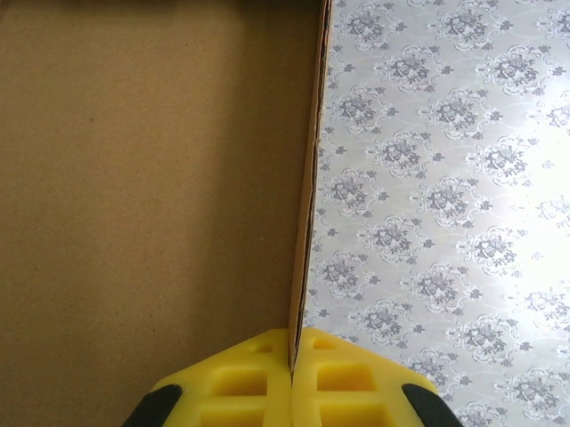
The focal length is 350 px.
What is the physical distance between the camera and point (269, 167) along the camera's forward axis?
0.143m

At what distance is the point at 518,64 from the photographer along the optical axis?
0.440 metres

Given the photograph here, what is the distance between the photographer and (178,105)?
163 millimetres

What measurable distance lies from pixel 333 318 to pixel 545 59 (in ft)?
1.425

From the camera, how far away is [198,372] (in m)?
0.069

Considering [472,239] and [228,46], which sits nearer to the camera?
[228,46]

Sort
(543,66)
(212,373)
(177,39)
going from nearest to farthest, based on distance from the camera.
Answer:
1. (212,373)
2. (177,39)
3. (543,66)

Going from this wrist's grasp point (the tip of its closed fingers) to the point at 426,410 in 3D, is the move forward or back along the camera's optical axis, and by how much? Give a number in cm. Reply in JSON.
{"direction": "back", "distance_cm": 3.8}

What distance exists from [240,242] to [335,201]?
0.361m

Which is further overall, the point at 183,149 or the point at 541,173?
the point at 541,173

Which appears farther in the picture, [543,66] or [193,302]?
[543,66]

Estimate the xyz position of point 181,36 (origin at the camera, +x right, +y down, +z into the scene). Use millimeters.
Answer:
(-50, -84, 164)

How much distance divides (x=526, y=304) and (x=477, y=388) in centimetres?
12.7

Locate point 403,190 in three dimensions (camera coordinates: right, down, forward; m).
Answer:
(0.160, -0.031, 0.471)

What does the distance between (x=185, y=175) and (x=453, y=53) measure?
44.6 centimetres

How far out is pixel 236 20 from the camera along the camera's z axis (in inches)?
6.34

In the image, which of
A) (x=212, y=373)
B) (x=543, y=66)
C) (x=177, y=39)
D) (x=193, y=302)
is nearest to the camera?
(x=212, y=373)

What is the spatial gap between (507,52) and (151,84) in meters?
0.469

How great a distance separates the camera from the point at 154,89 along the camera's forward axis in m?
0.165

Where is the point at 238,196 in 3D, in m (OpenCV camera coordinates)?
(-0.020, -0.008, 0.148)

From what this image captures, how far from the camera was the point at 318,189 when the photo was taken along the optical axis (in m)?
0.497

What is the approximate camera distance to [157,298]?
0.151 meters

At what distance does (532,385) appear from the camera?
44.0cm

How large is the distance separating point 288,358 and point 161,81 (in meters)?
0.143

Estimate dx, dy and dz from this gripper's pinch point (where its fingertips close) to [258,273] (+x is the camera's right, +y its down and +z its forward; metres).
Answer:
(-0.012, -0.013, 0.040)

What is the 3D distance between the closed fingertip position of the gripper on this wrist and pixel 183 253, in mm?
75

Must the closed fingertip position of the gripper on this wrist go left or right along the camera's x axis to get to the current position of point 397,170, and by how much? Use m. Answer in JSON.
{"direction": "right", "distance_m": 0.151}
